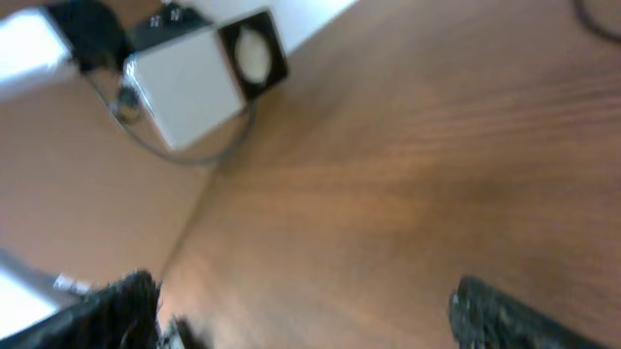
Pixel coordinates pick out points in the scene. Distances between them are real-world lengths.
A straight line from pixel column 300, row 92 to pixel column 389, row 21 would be 10 inches long.
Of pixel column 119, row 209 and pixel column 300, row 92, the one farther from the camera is pixel column 119, row 209.
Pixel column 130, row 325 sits 3 inches from the camera.
